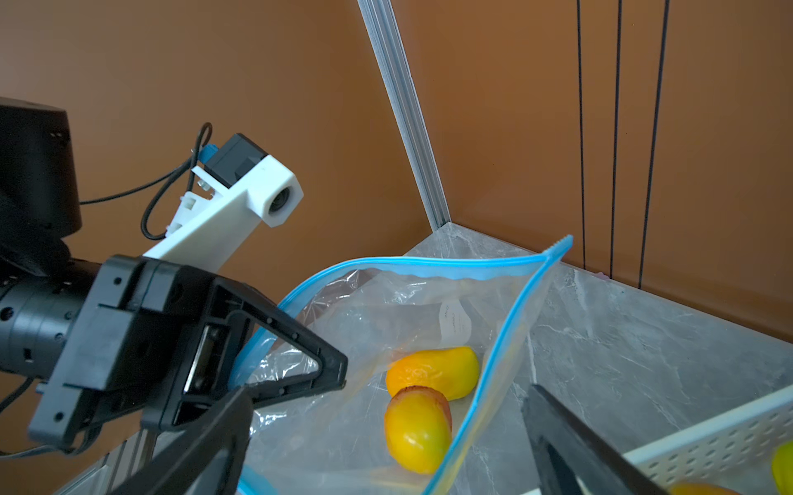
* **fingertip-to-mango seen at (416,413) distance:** 167 mm
